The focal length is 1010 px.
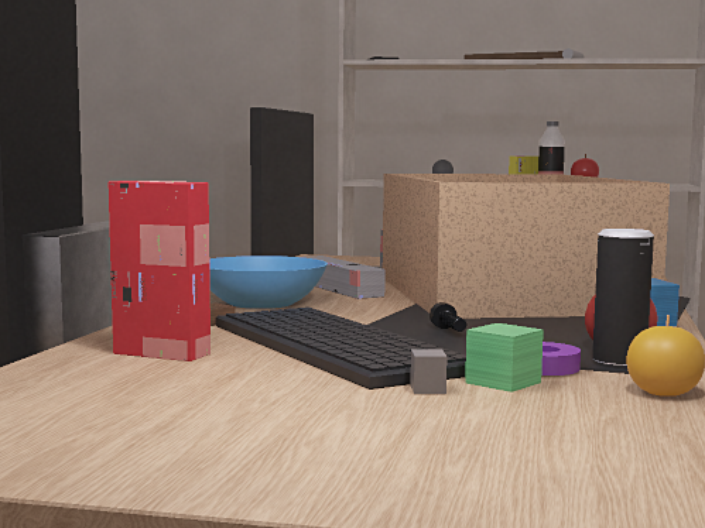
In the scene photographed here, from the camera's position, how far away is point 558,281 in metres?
1.29

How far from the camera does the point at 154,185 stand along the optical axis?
1.01 metres

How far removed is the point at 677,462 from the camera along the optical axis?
70.0 cm

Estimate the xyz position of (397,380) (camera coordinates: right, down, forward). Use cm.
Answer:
(4.1, 10.6, 91.5)

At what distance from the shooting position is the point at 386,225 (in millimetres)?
1621

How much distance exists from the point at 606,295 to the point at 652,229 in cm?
34.5

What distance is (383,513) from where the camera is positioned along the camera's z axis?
597mm

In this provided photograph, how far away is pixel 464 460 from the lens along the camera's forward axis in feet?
2.29

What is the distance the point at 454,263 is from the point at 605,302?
0.994 feet

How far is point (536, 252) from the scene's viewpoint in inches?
50.27

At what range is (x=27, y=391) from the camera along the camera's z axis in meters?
0.89

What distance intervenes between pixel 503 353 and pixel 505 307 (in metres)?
0.39

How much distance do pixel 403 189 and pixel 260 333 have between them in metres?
0.46

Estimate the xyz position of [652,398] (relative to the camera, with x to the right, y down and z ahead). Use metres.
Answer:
(0.262, 0.118, 0.879)

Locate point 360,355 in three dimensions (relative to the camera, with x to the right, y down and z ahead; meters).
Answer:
(0.008, 0.088, 0.971)

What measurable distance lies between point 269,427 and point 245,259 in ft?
2.30

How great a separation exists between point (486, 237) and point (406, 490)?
2.187ft

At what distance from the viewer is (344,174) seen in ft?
8.58
